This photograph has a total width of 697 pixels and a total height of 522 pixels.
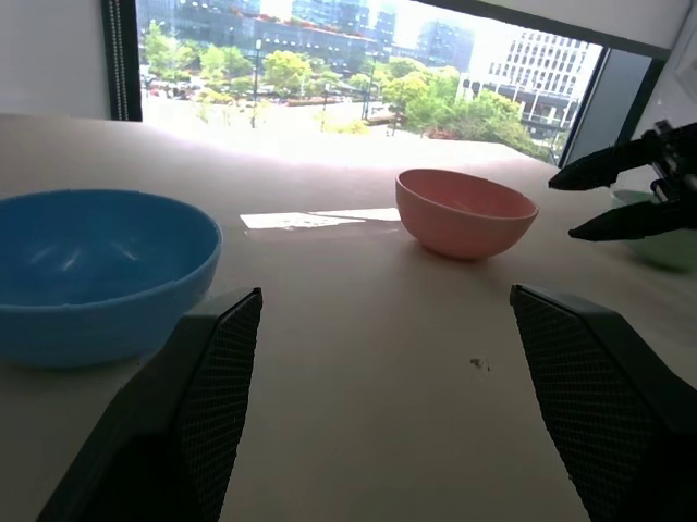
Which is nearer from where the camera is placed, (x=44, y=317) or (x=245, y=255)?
(x=44, y=317)

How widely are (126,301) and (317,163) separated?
466 millimetres

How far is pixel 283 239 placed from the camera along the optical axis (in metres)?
0.377

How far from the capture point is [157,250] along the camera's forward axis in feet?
0.893

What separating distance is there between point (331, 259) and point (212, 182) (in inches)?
7.97

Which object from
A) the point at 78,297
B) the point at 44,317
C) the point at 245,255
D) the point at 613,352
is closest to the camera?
the point at 613,352

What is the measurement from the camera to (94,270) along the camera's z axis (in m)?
0.268

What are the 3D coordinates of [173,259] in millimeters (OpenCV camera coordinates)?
(-110, 0, 268)

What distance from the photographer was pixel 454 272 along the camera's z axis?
374 millimetres

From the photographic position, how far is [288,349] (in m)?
0.247

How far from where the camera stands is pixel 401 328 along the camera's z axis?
28.2cm

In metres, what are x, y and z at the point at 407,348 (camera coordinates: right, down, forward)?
(0.033, 0.054, 0.264)

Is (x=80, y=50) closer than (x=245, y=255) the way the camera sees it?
No

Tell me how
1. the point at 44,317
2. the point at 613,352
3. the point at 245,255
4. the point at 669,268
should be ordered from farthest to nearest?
the point at 669,268, the point at 245,255, the point at 44,317, the point at 613,352

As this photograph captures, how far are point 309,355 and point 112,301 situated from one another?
10.7 centimetres

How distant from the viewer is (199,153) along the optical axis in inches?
22.69

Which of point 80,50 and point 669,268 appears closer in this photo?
point 669,268

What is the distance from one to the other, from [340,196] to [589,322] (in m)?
0.440

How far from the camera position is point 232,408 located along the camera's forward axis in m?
0.081

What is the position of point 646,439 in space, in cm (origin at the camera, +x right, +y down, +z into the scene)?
(4.2, 2.6, 6.2)

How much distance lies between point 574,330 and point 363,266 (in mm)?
279

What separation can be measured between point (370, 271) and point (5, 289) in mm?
234

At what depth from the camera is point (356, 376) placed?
0.236 metres
